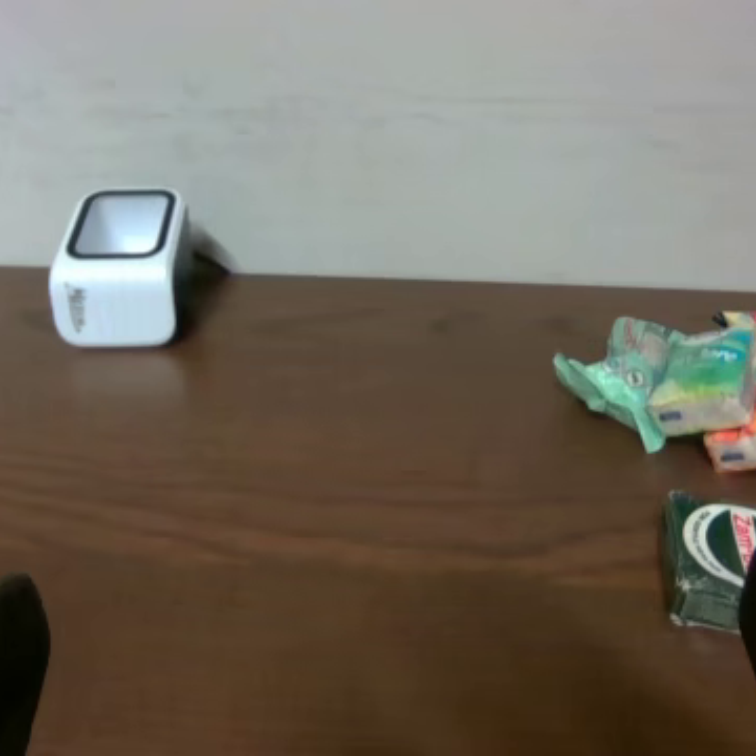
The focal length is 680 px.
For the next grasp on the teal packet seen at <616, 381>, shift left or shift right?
right
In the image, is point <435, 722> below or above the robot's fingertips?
below
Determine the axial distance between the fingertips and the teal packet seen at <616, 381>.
310 mm
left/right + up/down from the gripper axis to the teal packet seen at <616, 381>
right by 145 mm, down by 107 mm
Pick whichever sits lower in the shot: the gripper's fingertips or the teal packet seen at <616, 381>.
the gripper's fingertips
